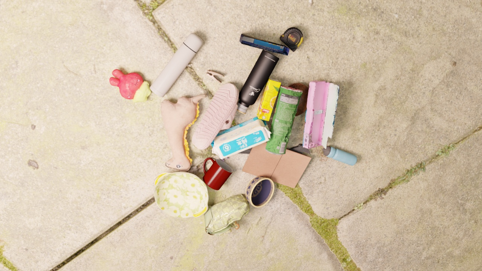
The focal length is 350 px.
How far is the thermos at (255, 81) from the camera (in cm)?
112.7
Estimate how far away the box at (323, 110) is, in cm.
115.1
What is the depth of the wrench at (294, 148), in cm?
123.0
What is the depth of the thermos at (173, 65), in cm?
109.1
